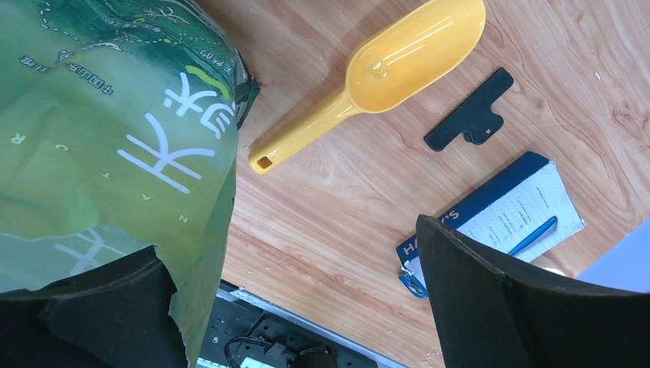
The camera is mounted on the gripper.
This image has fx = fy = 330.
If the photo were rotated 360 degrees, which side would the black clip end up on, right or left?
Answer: right
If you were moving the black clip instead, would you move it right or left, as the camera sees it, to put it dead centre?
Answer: left
